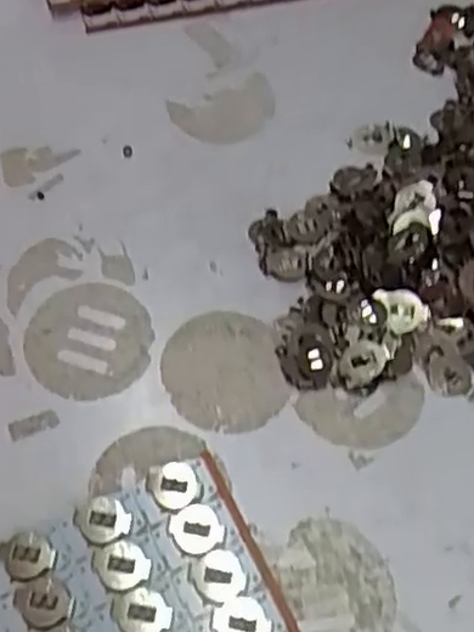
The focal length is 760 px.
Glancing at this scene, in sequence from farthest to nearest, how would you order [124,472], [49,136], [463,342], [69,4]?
[69,4]
[49,136]
[463,342]
[124,472]

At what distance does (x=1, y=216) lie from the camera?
0.35 meters

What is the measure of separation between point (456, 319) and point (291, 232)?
3.13 inches

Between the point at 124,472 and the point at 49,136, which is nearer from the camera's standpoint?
the point at 124,472

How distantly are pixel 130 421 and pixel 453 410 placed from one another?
0.13 m

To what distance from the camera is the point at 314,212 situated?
1.160ft

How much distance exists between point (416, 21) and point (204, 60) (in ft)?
0.37

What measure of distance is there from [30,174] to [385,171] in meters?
0.17

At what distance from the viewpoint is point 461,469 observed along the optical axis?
0.30 m

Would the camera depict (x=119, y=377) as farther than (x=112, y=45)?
No

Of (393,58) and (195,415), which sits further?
(393,58)

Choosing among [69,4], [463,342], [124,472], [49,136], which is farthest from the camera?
[69,4]

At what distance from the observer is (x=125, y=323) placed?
324 mm

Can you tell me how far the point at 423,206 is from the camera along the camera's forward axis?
33.9 cm

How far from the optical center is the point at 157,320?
32.8 centimetres

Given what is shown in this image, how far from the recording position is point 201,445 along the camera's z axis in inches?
11.81

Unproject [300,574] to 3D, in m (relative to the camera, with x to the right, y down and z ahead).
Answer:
(0.023, 0.095, 0.281)

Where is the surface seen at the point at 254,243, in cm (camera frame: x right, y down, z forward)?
(0.8, -3.3, 34.7)

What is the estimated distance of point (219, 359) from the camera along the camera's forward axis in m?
0.32

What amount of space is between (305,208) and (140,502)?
15.3 centimetres

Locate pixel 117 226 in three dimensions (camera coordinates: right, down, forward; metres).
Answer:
(-0.055, -0.041, 0.347)

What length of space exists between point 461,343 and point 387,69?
0.505ft

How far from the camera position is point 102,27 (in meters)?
0.40
